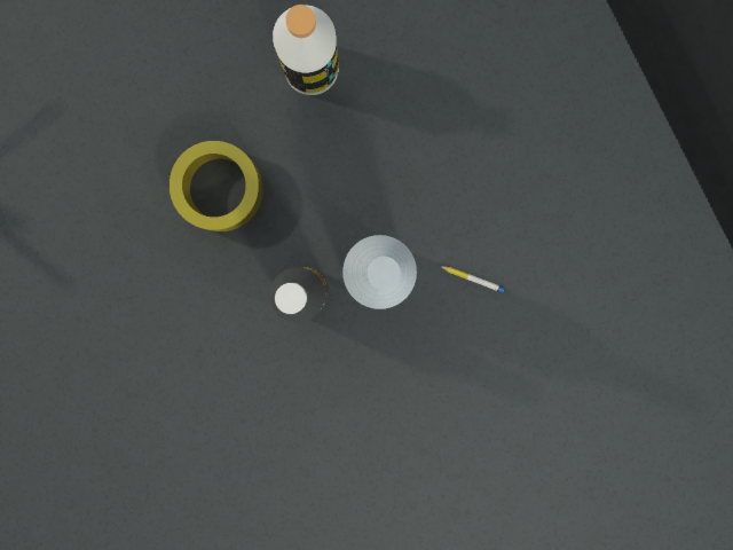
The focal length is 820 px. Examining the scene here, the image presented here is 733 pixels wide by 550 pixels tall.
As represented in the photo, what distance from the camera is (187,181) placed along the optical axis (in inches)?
39.51

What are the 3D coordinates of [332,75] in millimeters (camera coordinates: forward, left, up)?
(979, 40, 239)

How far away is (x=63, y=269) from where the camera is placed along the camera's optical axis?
1023 mm

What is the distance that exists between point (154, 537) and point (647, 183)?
763 mm

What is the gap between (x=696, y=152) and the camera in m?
1.27

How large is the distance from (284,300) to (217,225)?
8.76 inches

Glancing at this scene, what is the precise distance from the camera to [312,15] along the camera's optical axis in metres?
0.82

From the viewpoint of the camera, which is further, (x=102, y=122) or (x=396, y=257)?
(x=102, y=122)

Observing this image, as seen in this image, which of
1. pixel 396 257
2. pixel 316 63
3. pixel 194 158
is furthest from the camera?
pixel 194 158

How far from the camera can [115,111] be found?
40.24 inches

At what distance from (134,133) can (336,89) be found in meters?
0.26

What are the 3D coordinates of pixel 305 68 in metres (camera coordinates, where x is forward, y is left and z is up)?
(0.885, 0.066, 0.223)

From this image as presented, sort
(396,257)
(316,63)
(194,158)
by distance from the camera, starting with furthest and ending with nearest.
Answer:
(194,158) > (316,63) > (396,257)

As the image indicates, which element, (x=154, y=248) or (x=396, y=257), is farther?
(x=154, y=248)

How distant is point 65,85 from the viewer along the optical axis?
102.1cm

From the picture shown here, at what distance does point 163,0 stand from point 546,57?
485 millimetres

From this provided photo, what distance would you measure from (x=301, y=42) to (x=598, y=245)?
45.1 centimetres

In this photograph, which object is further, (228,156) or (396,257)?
(228,156)

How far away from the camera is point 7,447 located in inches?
40.35

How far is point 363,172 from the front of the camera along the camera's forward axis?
1027 millimetres

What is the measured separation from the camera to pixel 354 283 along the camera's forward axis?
820 millimetres

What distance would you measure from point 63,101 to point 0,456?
0.45m

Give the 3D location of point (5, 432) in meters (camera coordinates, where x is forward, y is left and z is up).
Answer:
(1.025, 0.452, -0.197)
